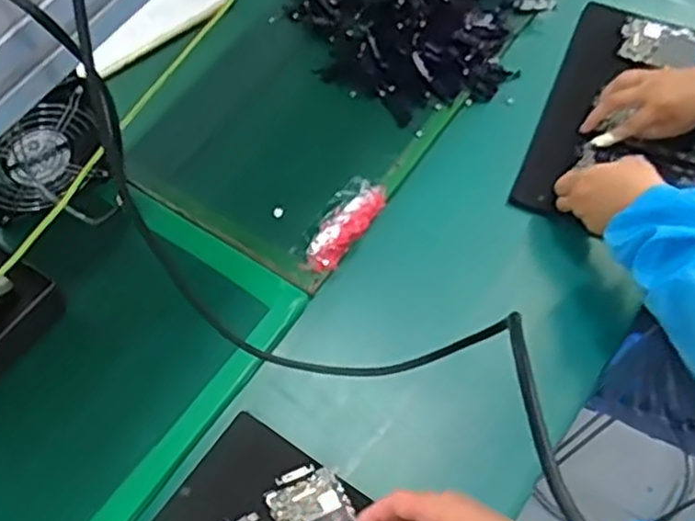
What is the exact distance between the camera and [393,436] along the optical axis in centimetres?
72.3

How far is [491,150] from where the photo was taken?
2.983 ft

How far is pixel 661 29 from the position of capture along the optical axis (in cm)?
97.9

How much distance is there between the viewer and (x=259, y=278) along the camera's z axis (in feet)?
2.54

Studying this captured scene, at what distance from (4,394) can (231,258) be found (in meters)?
0.28

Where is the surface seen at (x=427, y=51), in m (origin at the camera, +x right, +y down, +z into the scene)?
(0.088, -0.242, 0.938)

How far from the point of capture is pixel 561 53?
1010 mm

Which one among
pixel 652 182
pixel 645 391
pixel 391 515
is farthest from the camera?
pixel 645 391

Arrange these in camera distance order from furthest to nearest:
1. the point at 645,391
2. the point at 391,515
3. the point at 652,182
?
1. the point at 645,391
2. the point at 652,182
3. the point at 391,515

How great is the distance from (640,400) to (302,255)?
49.6 centimetres

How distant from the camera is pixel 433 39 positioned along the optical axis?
94.7cm

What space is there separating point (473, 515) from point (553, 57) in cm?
69.4

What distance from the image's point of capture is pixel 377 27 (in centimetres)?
95.2

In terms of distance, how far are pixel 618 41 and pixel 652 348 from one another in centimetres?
37.8

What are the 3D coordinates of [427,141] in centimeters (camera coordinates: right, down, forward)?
(8.8, -13.3, 90.1)

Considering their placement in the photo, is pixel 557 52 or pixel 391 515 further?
pixel 557 52

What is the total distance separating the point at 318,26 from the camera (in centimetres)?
96.3

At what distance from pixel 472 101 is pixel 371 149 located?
0.14 metres

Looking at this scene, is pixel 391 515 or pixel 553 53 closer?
pixel 391 515

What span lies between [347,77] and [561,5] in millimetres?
304

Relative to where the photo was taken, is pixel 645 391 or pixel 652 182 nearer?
pixel 652 182

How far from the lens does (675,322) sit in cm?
70.8

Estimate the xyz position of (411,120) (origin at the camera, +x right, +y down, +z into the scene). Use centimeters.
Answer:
(6.9, -15.9, 91.1)
